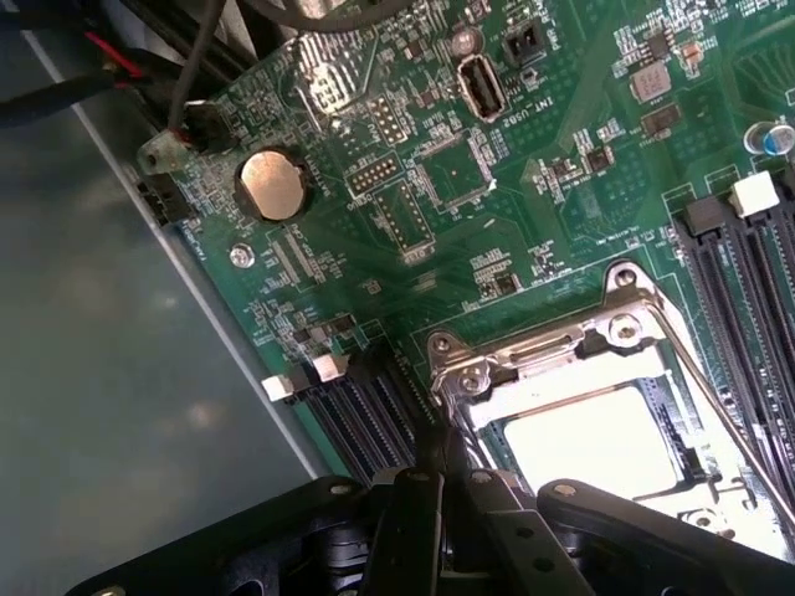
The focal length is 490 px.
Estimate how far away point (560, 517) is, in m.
0.098
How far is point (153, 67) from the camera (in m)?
0.131
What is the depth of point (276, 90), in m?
0.135
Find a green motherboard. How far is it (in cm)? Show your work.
Pixel: (492, 149)
Endpoints: (184, 194), (721, 194)
Span in pixels = 721 - 184 = 537 px
Real span: about 15.1 cm
Distance = focal length * real span / span in pixels = 490 * 15.1 / 537 = 13.8 cm
